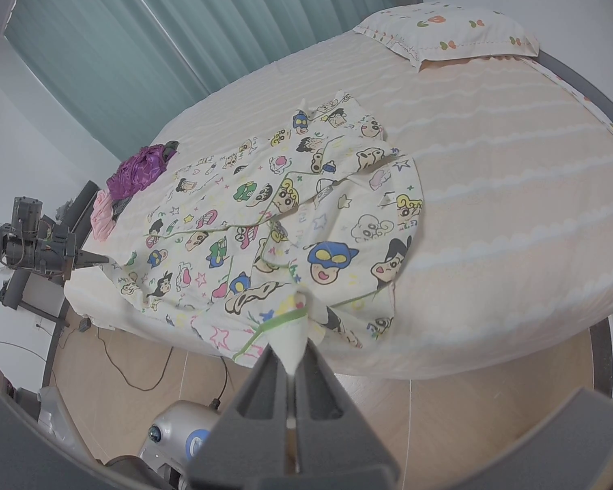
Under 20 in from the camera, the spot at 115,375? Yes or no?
No.

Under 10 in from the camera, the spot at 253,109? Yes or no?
No.

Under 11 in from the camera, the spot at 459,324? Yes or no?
Yes.

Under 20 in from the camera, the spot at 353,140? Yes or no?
Yes.

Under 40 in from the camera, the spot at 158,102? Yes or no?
No.

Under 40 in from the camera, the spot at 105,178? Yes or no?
No.

